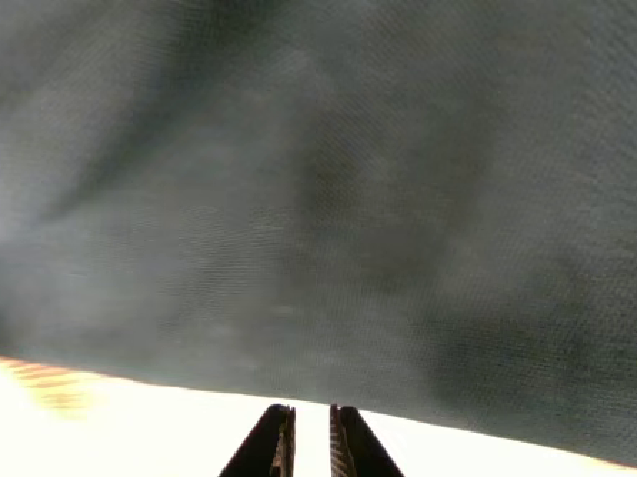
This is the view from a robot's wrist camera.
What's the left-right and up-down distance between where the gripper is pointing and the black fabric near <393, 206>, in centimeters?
right by 1.7 and up by 4.0
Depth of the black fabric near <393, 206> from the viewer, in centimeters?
9.8
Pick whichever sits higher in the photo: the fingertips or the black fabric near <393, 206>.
the black fabric near <393, 206>
